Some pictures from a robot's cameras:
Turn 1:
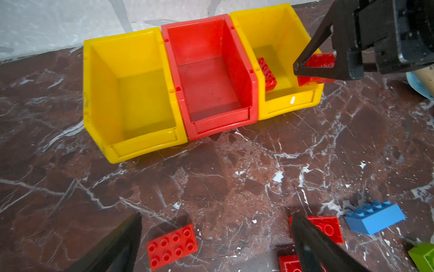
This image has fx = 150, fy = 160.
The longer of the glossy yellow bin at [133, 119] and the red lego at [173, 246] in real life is the glossy yellow bin.
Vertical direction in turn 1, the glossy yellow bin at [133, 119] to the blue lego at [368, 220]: down.
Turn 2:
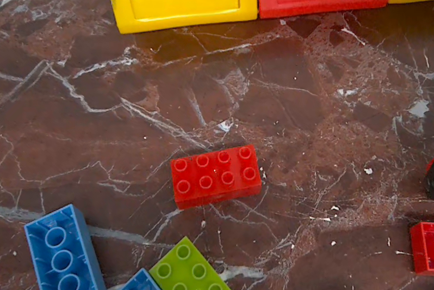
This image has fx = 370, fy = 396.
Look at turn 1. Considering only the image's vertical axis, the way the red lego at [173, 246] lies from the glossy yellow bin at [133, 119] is down.
